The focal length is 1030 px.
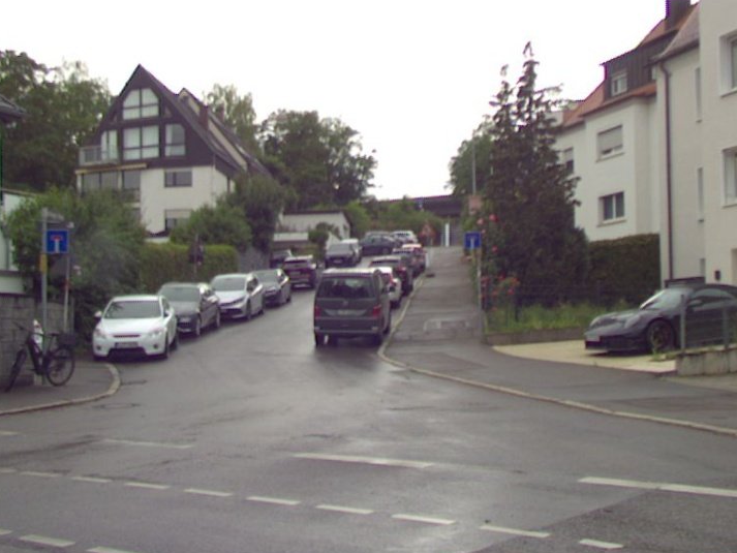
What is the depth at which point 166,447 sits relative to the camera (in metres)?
11.6

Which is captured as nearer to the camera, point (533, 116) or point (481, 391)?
point (481, 391)

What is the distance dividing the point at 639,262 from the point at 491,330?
9499mm

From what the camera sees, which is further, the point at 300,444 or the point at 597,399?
the point at 597,399

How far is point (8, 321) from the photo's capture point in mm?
18013

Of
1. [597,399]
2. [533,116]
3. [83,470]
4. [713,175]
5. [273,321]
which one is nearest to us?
[83,470]

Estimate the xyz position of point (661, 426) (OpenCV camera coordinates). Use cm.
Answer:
(339, 171, 1230)

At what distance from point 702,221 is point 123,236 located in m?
17.5

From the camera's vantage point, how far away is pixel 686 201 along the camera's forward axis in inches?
1301

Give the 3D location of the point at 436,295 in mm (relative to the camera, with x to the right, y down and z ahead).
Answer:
(2883, 785, 44981)

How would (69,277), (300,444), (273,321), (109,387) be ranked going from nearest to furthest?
1. (300,444)
2. (109,387)
3. (69,277)
4. (273,321)

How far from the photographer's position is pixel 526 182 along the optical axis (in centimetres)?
3241

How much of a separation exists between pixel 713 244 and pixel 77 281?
17.4 m

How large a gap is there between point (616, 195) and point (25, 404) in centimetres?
3441

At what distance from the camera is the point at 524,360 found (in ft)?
75.5

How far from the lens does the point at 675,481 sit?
864 cm

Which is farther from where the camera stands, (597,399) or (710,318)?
(710,318)

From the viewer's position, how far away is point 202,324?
101 ft

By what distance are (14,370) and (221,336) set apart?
13252 mm

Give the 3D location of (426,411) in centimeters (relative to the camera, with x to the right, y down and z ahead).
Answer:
(79, 185, 1449)

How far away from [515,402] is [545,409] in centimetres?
94

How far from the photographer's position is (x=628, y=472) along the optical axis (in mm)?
9171

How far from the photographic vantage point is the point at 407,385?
1906cm
